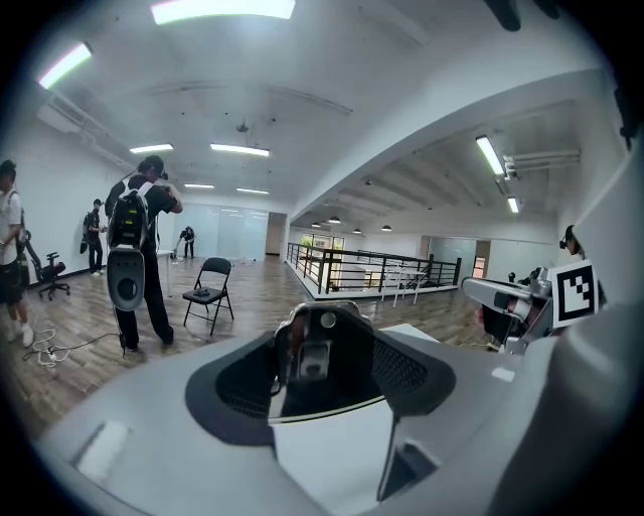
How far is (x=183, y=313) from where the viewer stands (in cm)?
163.2

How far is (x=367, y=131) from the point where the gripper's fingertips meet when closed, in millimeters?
2367

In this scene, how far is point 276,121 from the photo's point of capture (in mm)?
2444

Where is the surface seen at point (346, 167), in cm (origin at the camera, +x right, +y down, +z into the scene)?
(39.0, -136.5, 211.8)

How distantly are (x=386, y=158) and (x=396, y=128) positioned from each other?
0.355 metres

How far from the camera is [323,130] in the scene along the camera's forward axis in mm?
2652

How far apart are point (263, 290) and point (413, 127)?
11.545 feet

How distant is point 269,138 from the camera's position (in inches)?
120.47

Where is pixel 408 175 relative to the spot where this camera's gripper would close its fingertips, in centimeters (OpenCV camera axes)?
(257.2, -245.9, 373.2)

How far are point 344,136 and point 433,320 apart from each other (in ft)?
12.062

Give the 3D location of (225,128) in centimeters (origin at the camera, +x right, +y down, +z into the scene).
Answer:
(-221.4, -298.3, 254.6)

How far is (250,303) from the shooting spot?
95.41 inches

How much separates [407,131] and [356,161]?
0.891 metres

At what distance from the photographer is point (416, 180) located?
394.4 cm

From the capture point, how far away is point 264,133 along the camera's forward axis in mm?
2860

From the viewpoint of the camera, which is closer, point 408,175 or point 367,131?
point 367,131

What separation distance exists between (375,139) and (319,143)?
2262mm

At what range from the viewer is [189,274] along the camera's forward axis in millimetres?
3206

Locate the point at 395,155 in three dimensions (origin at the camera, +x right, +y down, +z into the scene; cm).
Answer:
(79.9, -108.2, 135.2)

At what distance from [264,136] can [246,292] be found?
3.646m

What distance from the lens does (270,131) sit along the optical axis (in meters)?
2.795
